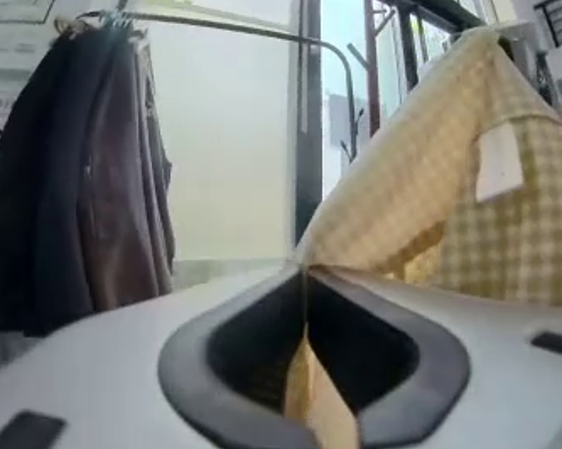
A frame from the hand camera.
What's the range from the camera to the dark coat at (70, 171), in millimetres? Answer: 388 mm
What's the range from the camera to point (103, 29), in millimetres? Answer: 415 mm
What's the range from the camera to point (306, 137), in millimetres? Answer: 1162 mm
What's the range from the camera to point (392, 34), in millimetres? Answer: 1373 mm
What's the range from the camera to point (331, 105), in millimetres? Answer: 1274 mm
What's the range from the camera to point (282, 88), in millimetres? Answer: 1199 mm
